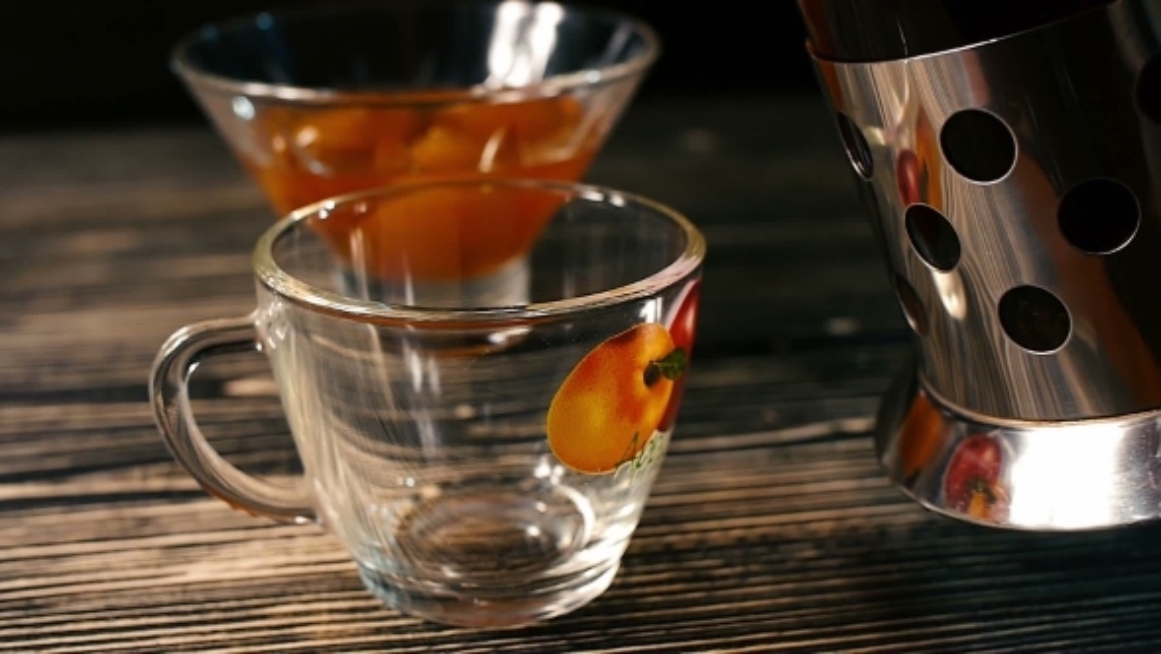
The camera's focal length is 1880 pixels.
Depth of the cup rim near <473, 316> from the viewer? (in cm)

~34.4 centimeters

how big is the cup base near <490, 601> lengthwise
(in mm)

~48 millimeters

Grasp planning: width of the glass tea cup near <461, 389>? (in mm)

~90 millimeters

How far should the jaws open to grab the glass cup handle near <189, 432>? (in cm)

~2.6 centimeters

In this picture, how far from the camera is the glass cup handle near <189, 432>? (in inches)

~14.8 inches

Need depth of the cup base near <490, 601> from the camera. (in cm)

~37.2 centimeters

